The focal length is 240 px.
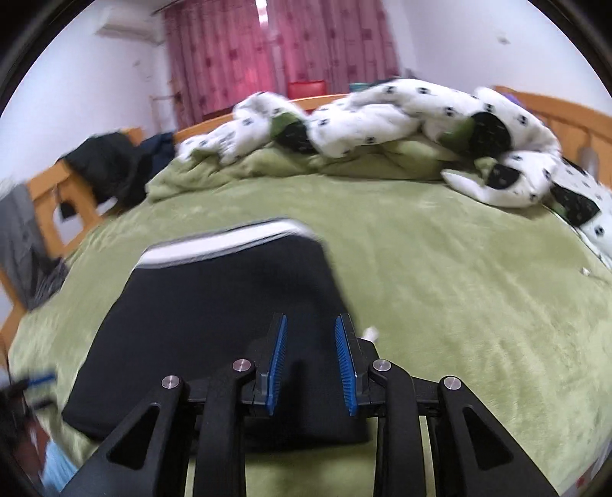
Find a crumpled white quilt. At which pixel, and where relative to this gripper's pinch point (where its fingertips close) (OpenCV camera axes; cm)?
[401,111], offset (22.8, -41.1, 34.3)

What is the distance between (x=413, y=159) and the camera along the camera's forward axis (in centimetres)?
52.1

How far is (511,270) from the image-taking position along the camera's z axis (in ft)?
0.815

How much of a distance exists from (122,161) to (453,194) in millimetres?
1241

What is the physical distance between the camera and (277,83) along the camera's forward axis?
1.797 metres

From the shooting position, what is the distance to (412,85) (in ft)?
1.380

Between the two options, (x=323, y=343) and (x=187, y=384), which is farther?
(x=323, y=343)

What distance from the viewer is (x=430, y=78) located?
1411 millimetres

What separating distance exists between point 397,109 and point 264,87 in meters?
1.996

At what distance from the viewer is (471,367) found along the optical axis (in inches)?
6.48

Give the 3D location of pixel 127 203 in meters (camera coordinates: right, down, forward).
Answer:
(-0.846, -0.269, 0.827)

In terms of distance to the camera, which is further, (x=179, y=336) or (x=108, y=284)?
(x=108, y=284)

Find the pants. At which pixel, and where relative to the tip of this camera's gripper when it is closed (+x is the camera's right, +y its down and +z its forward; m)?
(214, 336), offset (-0.079, 0.025, 0.046)

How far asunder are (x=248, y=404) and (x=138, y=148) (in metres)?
1.281

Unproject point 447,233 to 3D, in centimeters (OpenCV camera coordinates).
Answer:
(23.0, -4.7, 34.6)

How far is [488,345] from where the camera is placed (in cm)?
17.5

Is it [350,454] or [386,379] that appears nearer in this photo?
[386,379]

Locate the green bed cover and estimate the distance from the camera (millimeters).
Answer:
(459, 290), 245 millimeters

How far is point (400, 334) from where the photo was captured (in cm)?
21.5

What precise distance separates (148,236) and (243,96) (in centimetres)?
207.3
